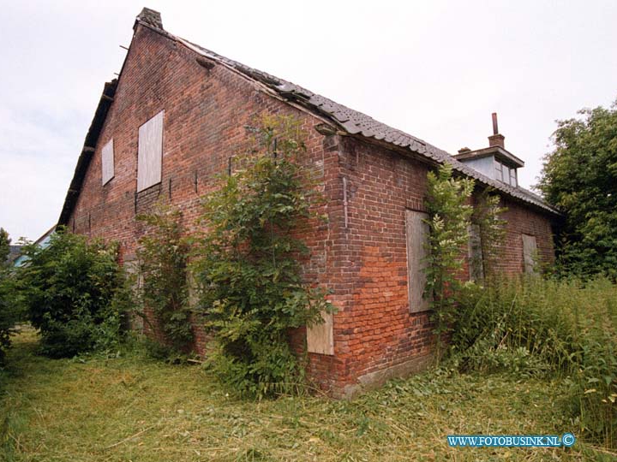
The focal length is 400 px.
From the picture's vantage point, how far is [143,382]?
21.6 feet

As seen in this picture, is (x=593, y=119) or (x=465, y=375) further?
(x=593, y=119)

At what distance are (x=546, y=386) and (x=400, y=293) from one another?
2.23 m

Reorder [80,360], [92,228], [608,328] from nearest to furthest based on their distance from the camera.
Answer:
[608,328] < [80,360] < [92,228]

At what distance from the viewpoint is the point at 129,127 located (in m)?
11.0

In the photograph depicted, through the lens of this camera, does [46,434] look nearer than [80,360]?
Yes

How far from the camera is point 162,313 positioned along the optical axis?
325 inches

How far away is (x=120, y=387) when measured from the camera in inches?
248

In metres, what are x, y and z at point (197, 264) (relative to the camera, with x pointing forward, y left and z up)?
(6.08, 1.69, -0.51)

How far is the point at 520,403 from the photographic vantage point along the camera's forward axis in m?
4.78

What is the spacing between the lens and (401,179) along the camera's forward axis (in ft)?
20.9

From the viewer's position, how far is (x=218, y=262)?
19.3 ft

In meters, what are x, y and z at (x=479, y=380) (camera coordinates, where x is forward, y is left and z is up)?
(5.69, -2.44, -2.14)

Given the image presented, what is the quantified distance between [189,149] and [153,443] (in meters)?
5.82

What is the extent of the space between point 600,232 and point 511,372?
859 centimetres

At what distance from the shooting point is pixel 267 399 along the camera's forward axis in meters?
5.38

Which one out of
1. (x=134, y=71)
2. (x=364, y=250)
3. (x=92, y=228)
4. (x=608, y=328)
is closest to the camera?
(x=608, y=328)

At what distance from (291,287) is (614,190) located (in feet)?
39.2

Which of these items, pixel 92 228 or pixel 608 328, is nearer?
pixel 608 328

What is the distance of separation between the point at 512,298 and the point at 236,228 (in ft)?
15.3

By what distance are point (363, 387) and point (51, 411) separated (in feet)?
13.7

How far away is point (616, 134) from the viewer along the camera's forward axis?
12.2 meters

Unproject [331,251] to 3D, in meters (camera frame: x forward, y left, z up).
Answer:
(5.34, -0.30, -0.28)
